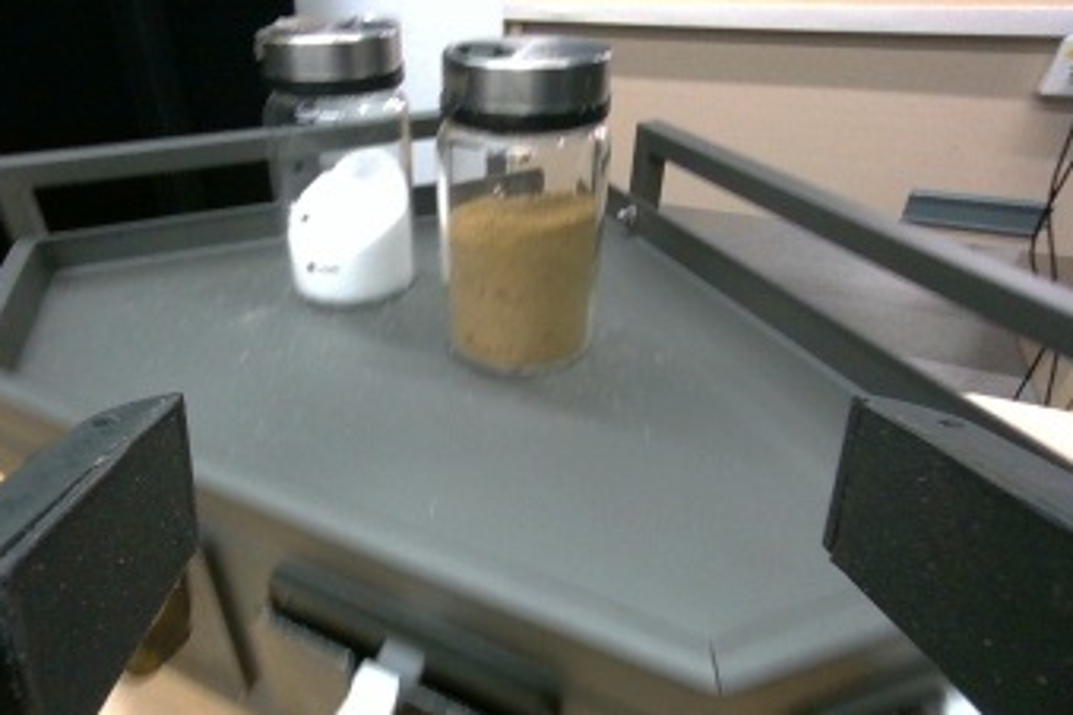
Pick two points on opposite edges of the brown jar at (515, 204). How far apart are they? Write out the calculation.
Actual size ≈ 5.9 cm
Edge pixels: (438, 204), (606, 204)
Size in pixels = 606 − 438 = 168 px
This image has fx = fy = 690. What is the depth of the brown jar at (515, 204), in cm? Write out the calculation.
Distance = focal length × actual size ÷ size in pixels = 690 × 5.9 ÷ 168 = 24.2 cm
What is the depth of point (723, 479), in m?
0.205
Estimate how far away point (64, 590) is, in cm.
6.6
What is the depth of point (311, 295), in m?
0.297
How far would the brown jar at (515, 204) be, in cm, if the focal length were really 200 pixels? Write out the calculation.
Distance = focal length × actual size ÷ size in pixels = 200 × 5.9 ÷ 168 = 7.0 cm
